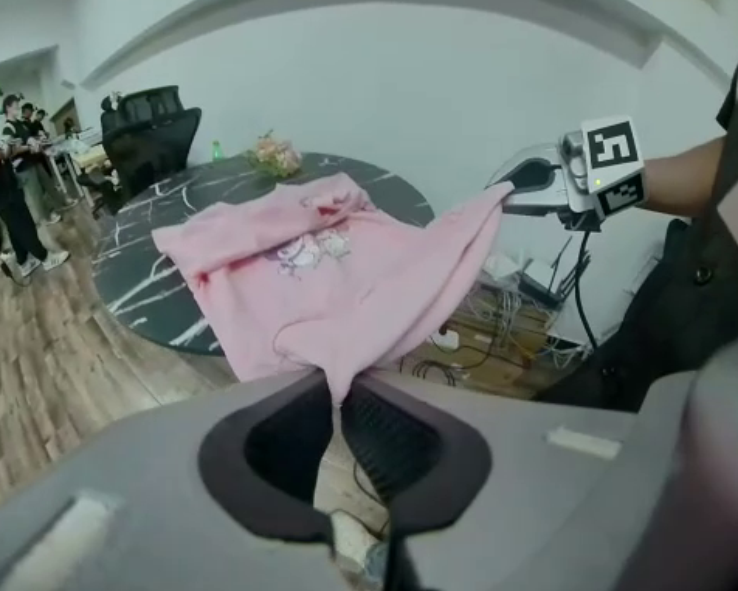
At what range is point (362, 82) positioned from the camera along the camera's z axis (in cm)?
73.4

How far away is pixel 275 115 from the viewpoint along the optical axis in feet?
3.033

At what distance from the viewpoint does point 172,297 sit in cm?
26.2

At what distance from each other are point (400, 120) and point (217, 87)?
113.2cm

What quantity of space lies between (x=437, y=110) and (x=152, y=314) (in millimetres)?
1068

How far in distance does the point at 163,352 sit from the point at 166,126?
1.071 m

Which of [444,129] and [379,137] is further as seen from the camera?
[379,137]

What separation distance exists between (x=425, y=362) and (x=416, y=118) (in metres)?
1.034

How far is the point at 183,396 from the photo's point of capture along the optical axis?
0.765 m

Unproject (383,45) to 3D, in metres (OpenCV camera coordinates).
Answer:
(0.101, -0.952, 0.607)

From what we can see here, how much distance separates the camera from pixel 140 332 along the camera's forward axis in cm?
21.7

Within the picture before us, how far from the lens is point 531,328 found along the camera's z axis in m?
0.960

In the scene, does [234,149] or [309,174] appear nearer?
[309,174]

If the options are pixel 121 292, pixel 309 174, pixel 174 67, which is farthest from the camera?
pixel 174 67

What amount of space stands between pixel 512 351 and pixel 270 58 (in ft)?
5.834

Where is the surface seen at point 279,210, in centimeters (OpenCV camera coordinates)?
(-15.4, -14.7, 36.9)

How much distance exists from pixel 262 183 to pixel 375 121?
637mm

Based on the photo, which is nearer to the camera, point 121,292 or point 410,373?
point 121,292

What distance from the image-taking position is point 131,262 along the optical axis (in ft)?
0.921

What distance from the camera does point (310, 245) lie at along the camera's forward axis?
35.0cm

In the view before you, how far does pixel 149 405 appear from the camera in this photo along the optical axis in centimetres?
69.1

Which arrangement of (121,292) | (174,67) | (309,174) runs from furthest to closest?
(174,67) > (309,174) > (121,292)

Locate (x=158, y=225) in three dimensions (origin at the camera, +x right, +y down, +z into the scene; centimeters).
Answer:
(-43.5, -13.1, 35.6)
